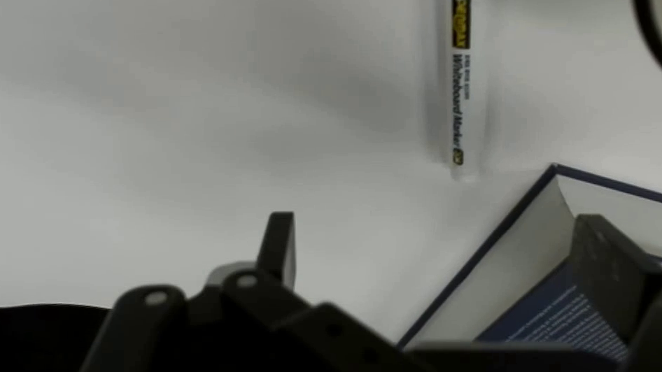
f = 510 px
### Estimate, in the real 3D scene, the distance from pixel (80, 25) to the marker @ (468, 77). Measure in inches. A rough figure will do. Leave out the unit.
6

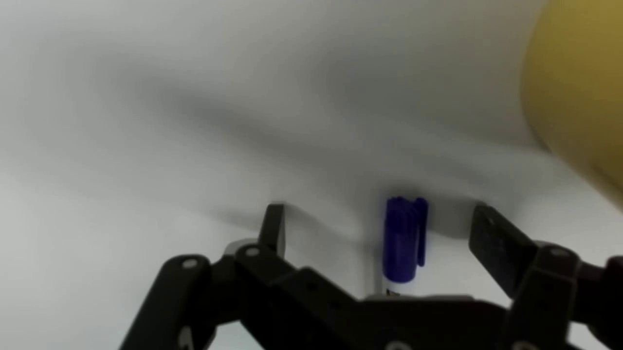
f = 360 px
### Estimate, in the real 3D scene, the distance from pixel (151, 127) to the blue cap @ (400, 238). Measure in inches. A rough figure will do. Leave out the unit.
4

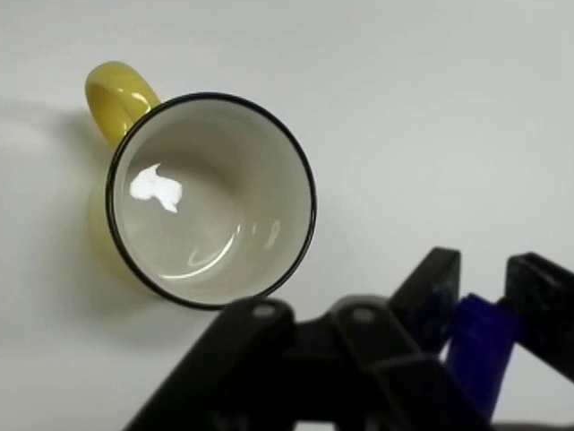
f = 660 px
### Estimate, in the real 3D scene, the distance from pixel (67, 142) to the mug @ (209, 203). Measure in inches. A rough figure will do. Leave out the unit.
3

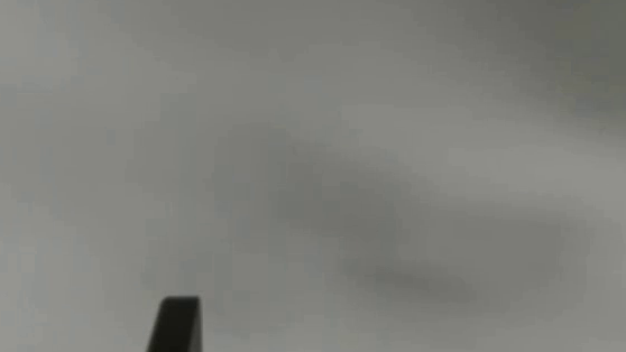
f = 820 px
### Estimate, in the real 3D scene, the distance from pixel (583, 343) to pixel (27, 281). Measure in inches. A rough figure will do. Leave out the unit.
6

